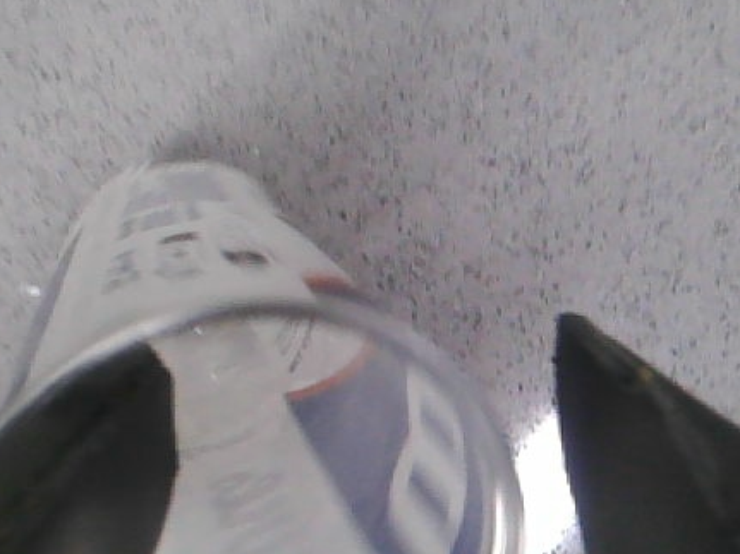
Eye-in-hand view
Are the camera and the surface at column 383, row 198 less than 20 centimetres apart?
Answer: No
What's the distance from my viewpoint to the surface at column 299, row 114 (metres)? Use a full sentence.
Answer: The surface at column 299, row 114 sits 0.325 metres from the camera.
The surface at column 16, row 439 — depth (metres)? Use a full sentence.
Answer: From the viewpoint of this photo, the surface at column 16, row 439 is 0.085 metres away.
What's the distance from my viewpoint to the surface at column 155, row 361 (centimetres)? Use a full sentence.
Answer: The surface at column 155, row 361 sits 10.6 centimetres from the camera.
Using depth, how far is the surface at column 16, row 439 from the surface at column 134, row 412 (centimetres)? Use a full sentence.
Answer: The distance of the surface at column 16, row 439 from the surface at column 134, row 412 is about 1.6 centimetres.
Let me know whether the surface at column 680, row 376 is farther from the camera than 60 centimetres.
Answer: No
